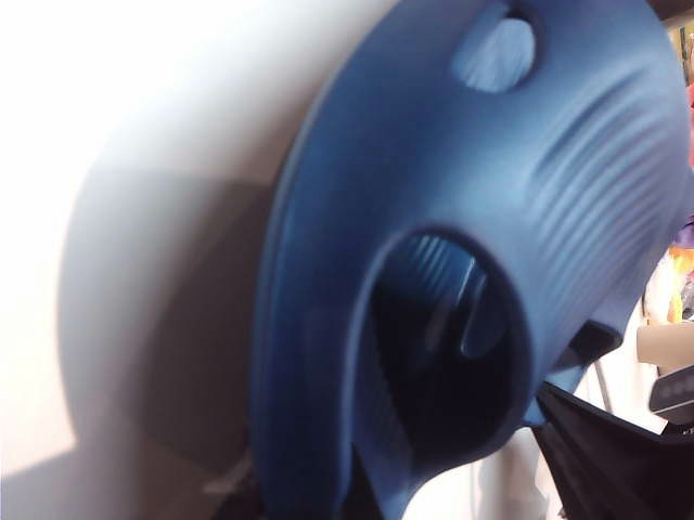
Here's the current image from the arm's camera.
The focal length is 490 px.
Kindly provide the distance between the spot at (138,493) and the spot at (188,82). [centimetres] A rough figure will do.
9 cm.

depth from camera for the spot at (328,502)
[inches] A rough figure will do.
3 in.

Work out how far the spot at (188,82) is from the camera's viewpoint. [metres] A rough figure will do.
0.12 m.

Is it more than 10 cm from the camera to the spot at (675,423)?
Yep.

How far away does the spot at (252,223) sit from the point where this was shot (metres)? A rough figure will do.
0.13 m.

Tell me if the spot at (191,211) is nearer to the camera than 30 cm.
Yep.

